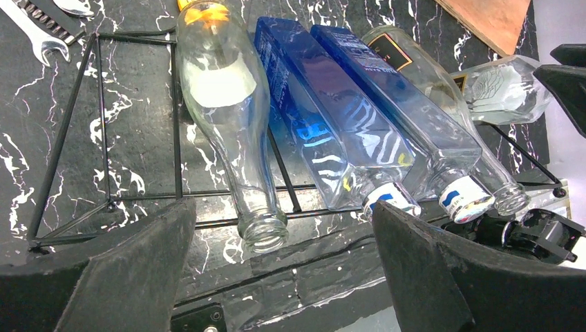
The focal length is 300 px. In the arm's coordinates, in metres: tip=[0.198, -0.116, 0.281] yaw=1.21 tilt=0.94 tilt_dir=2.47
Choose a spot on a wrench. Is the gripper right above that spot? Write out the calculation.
Wrench: pixel (45, 43)
Spot straight below the gripper: (254, 195)
Offset right in the image ≈ -0.178 m
Offset up in the image ≈ 0.154 m
Image right, in the arm's axes = (cos(yaw), sin(yaw)) = (cos(1.21), sin(1.21)) = (0.353, 0.936)
Image up, in the arm's axes = (-sin(yaw), cos(yaw)) = (-0.936, 0.353)
Move = offset right · image right + offset up · image up = -0.178 · (0.353, 0.936) + 0.154 · (-0.936, 0.353) = (-0.207, -0.112) m
Goal = tip + move = (0.198, -0.116) + (-0.207, -0.112) = (-0.009, -0.228) m
Distance to move = √((-0.207)² + (-0.112)²) = 0.235 m
Lined up (within 0.02 m)? 0.235 ≥ 0.02, so no
